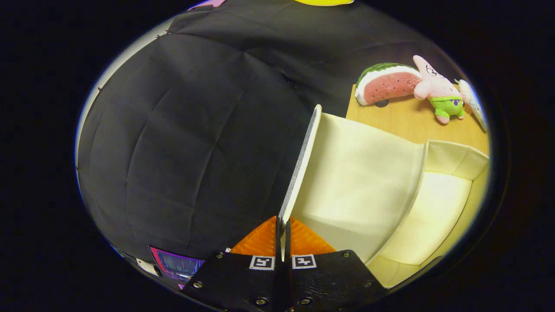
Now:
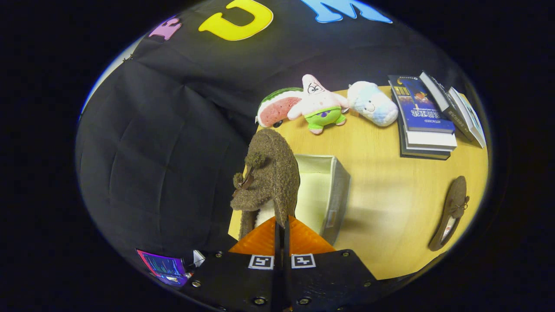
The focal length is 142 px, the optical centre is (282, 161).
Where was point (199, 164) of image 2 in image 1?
[261, 146]
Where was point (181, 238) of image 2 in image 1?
[215, 237]
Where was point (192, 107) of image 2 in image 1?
[255, 74]
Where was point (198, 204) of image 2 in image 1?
[251, 198]
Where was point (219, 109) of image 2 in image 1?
[289, 81]
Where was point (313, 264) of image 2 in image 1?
on the gripper
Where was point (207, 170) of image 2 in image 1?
[270, 154]
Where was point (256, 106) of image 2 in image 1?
[340, 82]
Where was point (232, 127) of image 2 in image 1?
[304, 104]
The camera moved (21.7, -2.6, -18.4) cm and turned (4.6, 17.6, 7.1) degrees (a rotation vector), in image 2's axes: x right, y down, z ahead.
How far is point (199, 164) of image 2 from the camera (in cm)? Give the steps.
In image 1: (261, 146)
Lens distortion: too large to triangulate
Depth ≈ 78.0 cm
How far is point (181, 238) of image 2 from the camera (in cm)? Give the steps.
In image 1: (215, 237)
Lens distortion: too large to triangulate
Depth ≈ 59.4 cm
